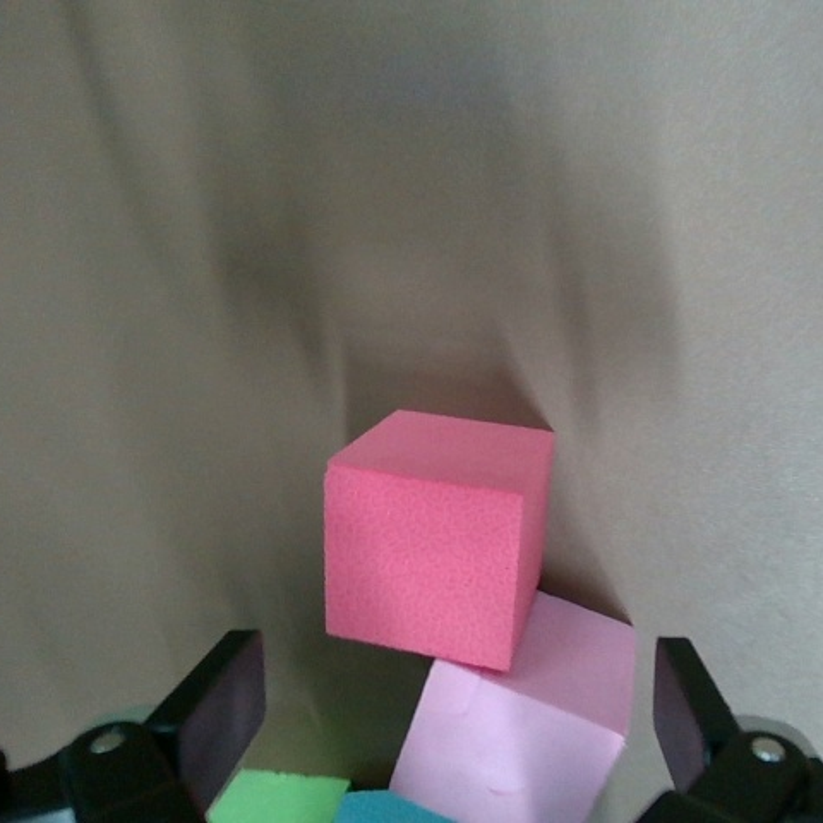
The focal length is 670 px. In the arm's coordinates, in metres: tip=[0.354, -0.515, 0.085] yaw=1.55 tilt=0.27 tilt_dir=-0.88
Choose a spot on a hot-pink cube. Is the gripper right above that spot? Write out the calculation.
Hot-pink cube: at (438, 534)
Where the gripper would land: (491, 597)
Gap right in the image ≈ -0.015 m
Gap up in the image ≈ 0.019 m
Image right, in the arm's axes = (cos(yaw), sin(yaw)) = (cos(1.55), sin(1.55)) = (0.021, 1.000)
Image up, in the arm's axes = (-sin(yaw), cos(yaw)) = (-1.000, 0.021)
Move = gap right × image right + gap up × image up = -0.015 × (0.021, 1.000) + 0.019 × (-1.000, 0.021) = (-0.019, -0.015) m
Goal = tip + move = (0.354, -0.515) + (-0.019, -0.015) = (0.335, -0.530) m
Distance to move = √((-0.019)² + (-0.015)²) = 0.024 m
Lined up (within 0.02 m)? 0.024 ≥ 0.02, so no
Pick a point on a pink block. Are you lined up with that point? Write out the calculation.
Pink block: at (522, 739)
Where the gripper would land: (491, 597)
Gap right in the image ≈ 0.008 m
Gap up in the image ≈ -0.050 m
Image right, in the arm's axes = (cos(yaw), sin(yaw)) = (cos(1.55), sin(1.55)) = (0.021, 1.000)
Image up, in the arm's axes = (-sin(yaw), cos(yaw)) = (-1.000, 0.021)
Move = gap right × image right + gap up × image up = 0.008 × (0.021, 1.000) + (-0.050) × (-1.000, 0.021) = (0.050, 0.007) m
Goal = tip + move = (0.354, -0.515) + (0.050, 0.007) = (0.404, -0.508) m
Distance to move = √(0.050² + 0.007²) = 0.050 m
Lined up (within 0.02 m)? 0.050 ≥ 0.02, so no
